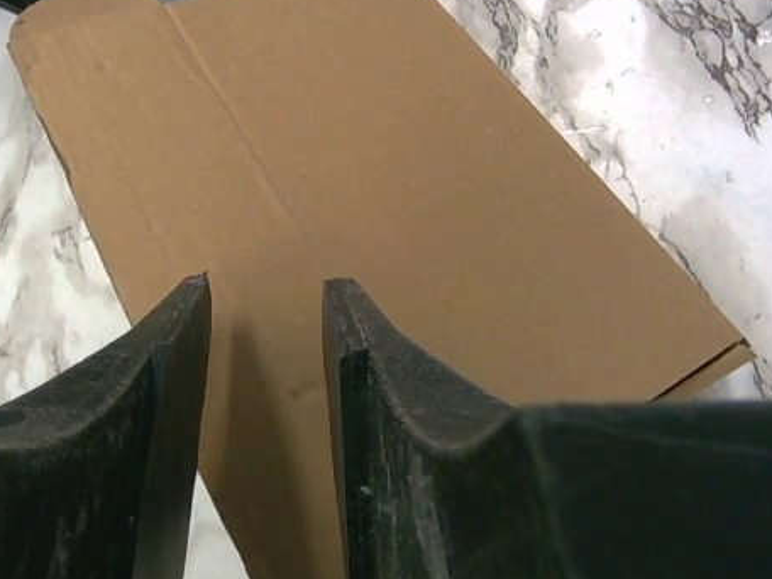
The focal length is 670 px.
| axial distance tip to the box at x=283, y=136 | 0.06 metres |
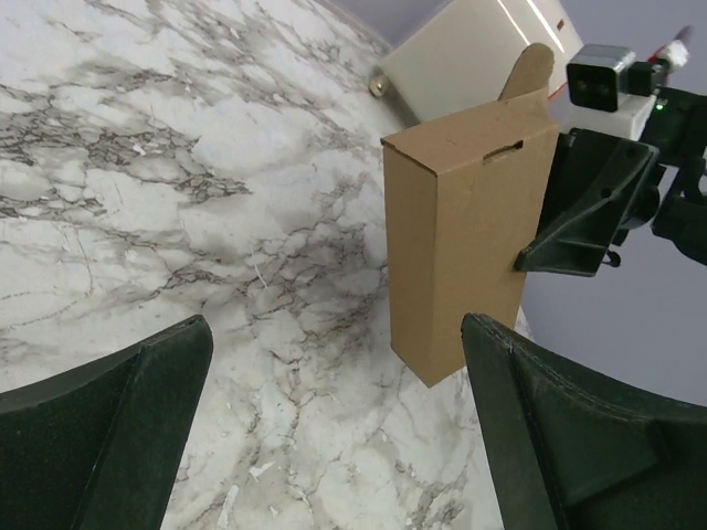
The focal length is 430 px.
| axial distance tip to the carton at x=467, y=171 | 0.10 metres |
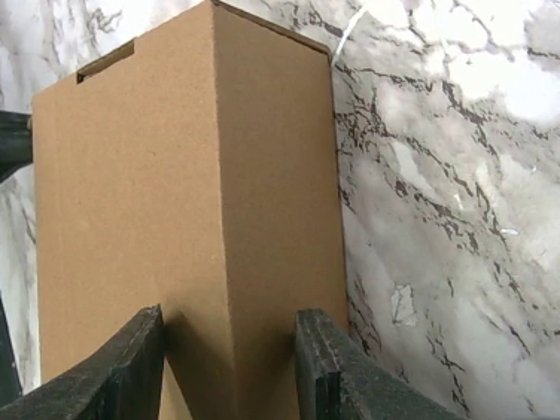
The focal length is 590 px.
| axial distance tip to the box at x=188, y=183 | 0.02 metres |
